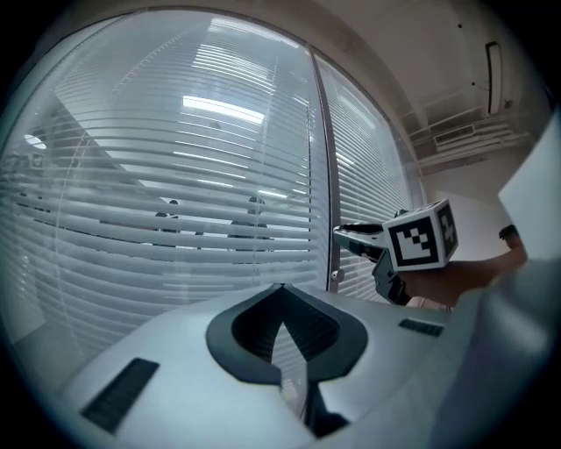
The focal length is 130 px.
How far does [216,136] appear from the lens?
19.7 centimetres

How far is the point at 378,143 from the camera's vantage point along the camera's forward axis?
21.39 inches

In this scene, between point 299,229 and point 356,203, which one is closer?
point 299,229

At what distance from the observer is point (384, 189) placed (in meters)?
0.496

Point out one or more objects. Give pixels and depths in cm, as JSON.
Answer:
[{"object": "mullion", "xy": [330, 176], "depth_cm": 29.9}]

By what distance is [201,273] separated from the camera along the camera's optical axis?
171mm

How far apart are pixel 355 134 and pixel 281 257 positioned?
53.0 cm

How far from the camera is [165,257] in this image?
14.9 centimetres

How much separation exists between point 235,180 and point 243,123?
12.8cm

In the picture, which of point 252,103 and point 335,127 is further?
point 335,127

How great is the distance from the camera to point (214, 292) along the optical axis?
0.579 ft

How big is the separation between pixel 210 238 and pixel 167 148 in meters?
0.164

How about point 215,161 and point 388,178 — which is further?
point 388,178

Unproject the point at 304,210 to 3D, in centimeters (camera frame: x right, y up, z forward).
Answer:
(4.9, 2.7, 27.1)

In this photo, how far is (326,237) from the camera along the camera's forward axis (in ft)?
0.943

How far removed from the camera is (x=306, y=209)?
0.273 m

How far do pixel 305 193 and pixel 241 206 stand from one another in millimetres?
138

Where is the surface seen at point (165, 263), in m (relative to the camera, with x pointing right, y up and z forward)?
(-0.164, -0.058, 0.148)
